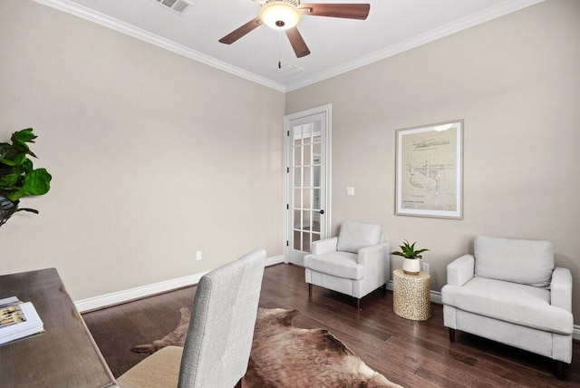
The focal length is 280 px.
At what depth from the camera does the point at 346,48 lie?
3496mm

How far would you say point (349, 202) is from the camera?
3.95 m

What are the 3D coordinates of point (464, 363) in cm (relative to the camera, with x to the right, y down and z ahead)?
(128, 124, 205)

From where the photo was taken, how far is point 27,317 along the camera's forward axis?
1033 millimetres

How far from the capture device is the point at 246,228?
429cm

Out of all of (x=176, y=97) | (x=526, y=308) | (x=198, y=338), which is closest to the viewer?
(x=198, y=338)

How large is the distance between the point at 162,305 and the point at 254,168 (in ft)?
7.40

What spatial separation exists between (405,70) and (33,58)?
3.84 metres

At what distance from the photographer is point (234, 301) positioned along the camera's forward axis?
969 millimetres

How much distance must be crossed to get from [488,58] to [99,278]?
456 cm

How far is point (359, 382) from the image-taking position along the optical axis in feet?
6.02

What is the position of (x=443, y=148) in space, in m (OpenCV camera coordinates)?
(1.68, -0.50, 3.06)

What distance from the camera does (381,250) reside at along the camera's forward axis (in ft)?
10.7

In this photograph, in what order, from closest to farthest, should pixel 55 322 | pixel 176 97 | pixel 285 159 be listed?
1. pixel 55 322
2. pixel 176 97
3. pixel 285 159

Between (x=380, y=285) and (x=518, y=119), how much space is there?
216 cm

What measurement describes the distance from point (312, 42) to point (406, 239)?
2.63 meters

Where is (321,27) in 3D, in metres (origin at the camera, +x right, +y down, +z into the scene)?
(0.34, -1.81, 3.04)

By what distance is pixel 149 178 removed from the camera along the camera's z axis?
129 inches

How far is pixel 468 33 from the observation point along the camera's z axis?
2914 millimetres

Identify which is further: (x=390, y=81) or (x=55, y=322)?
(x=390, y=81)

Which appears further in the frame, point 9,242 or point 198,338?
point 9,242

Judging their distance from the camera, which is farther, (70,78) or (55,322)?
(70,78)

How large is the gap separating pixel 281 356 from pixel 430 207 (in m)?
2.24
